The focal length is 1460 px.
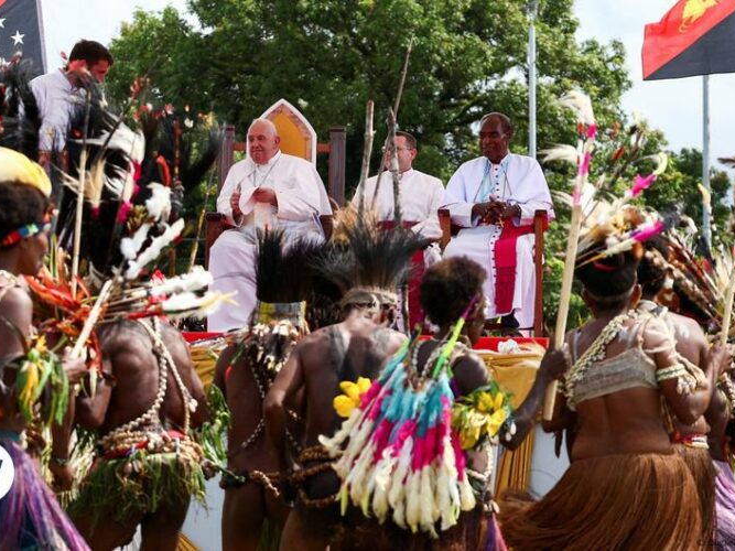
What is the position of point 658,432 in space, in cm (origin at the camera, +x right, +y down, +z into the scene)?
(126, 68, 631)

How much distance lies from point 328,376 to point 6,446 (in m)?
1.26

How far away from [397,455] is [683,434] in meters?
1.77

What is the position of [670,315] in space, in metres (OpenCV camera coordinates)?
(1.36, 0.18, 6.53)

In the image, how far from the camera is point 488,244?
1053 cm

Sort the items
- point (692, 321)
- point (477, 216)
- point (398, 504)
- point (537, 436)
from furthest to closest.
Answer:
1. point (477, 216)
2. point (537, 436)
3. point (692, 321)
4. point (398, 504)

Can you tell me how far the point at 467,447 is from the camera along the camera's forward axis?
5.45 meters

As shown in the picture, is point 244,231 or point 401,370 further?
point 244,231

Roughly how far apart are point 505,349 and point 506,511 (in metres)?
2.52

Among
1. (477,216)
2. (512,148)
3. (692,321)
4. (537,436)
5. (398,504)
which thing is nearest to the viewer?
(398,504)

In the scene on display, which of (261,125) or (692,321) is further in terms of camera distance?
(261,125)

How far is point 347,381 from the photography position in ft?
18.6

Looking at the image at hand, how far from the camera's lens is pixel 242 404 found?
22.8 ft

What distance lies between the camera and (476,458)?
18.4 feet

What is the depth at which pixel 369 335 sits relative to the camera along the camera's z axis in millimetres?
5832

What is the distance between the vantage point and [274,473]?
22.6 feet

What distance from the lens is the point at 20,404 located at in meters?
5.17

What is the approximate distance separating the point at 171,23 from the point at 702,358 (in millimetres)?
24445

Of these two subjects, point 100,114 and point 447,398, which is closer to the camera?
point 447,398

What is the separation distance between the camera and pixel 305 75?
88.2ft

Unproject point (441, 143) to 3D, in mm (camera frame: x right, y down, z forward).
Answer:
(1393, -2485, 27551)

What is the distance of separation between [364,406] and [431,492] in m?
0.41

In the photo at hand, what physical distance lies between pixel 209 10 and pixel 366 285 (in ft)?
76.8
